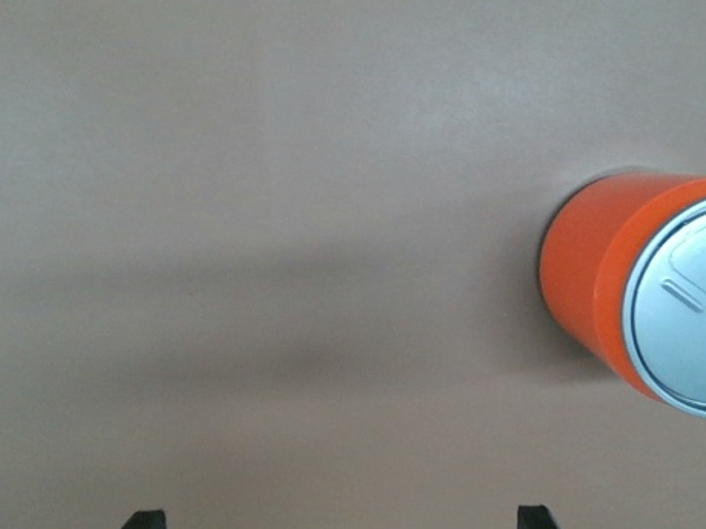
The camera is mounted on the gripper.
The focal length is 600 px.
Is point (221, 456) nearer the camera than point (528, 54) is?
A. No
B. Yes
A. No
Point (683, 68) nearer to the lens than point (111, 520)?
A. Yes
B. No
A. Yes
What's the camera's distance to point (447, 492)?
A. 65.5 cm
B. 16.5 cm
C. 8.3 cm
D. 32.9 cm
A. 65.5 cm
